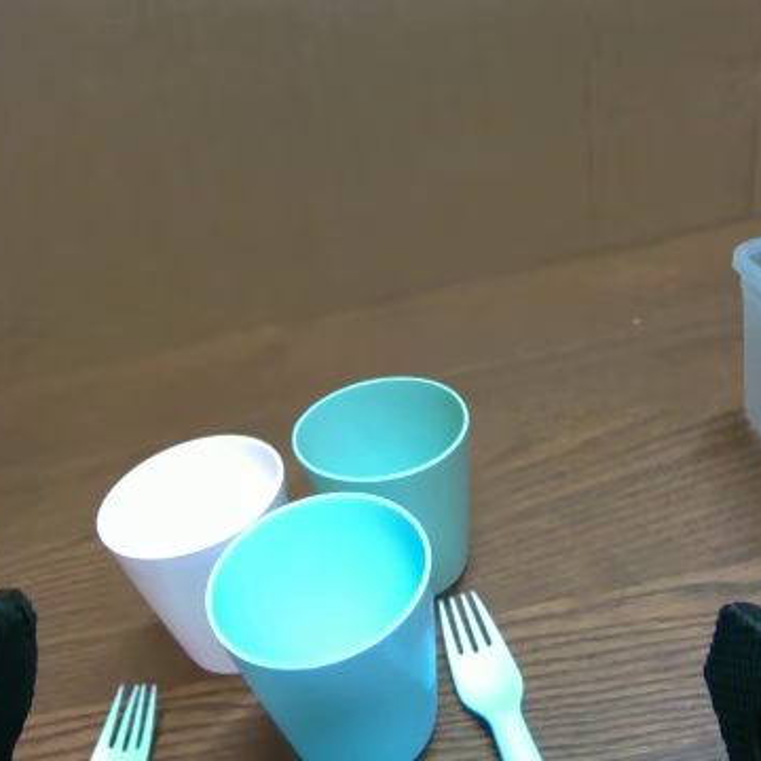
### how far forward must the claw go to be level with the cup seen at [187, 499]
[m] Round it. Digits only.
0.18

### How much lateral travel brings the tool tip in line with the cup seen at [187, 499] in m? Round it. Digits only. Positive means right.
-0.08

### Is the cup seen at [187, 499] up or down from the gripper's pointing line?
down

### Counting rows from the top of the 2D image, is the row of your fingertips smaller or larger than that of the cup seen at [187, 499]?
larger

